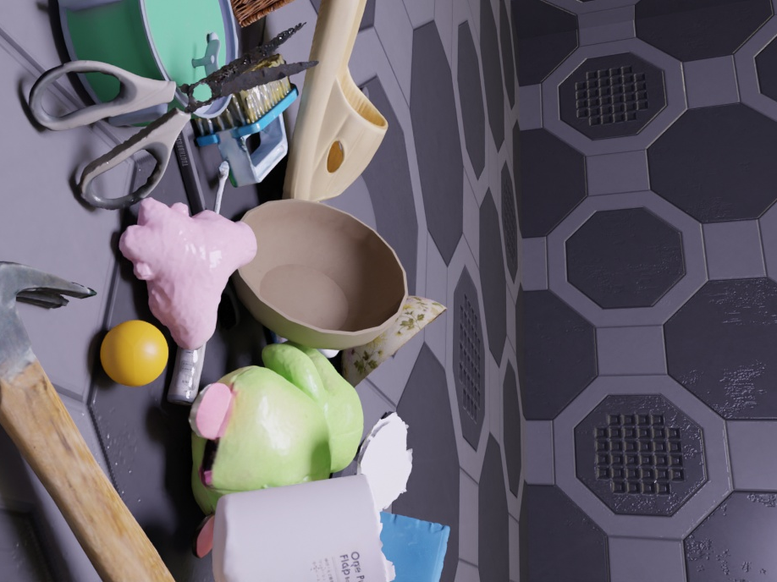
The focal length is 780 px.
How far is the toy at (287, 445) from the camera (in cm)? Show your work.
Opposite edges: (192, 490), (355, 389)
Physical size across the line of sight ≈ 14.8 cm
Size in the image = √((355 - 192)² + (490 - 389)²) = 192 px
Distance from the camera = focal length × physical size / size in the image = 780 × 14.8 / 192 = 60.1 cm
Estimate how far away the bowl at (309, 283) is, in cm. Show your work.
Opposite edges: (232, 279), (405, 278)
Physical size across the line of sight ≈ 14.5 cm
Size in the image = √((405 - 232)² + (279 - 278)²) = 173 px
Distance from the camera = focal length × physical size / size in the image = 780 × 14.5 / 173 = 65.4 cm
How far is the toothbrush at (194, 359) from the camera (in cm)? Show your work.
Opposite edges: (230, 168), (176, 404)
Physical size across the line of sight ≈ 17.7 cm
Size in the image = √((230 - 176)² + (404 - 168)²) = 242 px
Distance from the camera = focal length × physical size / size in the image = 780 × 17.7 / 242 = 57.0 cm
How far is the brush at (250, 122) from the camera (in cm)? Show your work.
Opposite edges: (198, 146), (294, 85)
Physical size across the line of sight ≈ 9.4 cm
Size in the image = √((294 - 198)² + (146 - 85)²) = 114 px
Distance from the camera = focal length × physical size / size in the image = 780 × 9.4 / 114 = 64.3 cm
